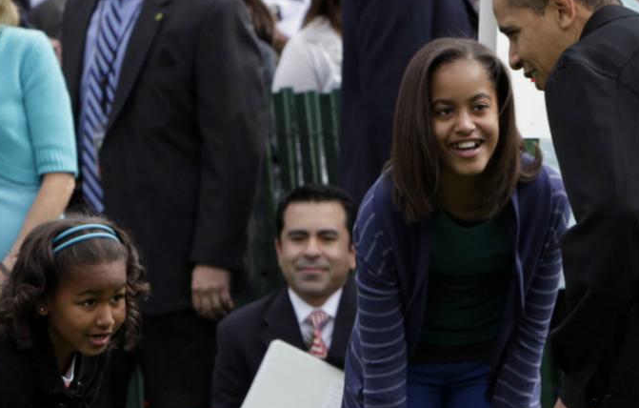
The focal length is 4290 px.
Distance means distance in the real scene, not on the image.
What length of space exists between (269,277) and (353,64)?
74.0 inches

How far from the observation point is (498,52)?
508 inches

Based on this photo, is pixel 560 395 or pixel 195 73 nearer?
pixel 560 395

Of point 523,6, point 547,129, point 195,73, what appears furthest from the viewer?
point 195,73

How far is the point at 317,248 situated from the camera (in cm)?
1469

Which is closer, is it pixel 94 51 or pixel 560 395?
pixel 560 395

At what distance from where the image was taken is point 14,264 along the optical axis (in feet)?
37.9

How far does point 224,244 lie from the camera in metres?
15.3

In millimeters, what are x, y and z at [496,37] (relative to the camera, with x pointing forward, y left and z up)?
(13063, -539, 505)

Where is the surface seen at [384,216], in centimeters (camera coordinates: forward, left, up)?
(1102, -17, -3)

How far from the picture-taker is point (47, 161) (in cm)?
1429

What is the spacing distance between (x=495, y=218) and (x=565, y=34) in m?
1.13

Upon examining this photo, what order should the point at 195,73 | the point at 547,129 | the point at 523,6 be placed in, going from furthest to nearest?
the point at 195,73 → the point at 547,129 → the point at 523,6

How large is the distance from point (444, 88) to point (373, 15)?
3699 millimetres

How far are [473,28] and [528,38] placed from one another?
4.79m

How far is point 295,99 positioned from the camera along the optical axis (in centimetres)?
1646

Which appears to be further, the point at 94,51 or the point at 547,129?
the point at 94,51

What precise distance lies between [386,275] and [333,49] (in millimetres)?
6361

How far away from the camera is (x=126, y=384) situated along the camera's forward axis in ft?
51.8

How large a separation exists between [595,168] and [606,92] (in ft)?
0.63

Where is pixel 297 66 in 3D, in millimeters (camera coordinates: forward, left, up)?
(17378, 89, 557)

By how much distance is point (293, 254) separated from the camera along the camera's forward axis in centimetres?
1477

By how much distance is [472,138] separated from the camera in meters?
10.9
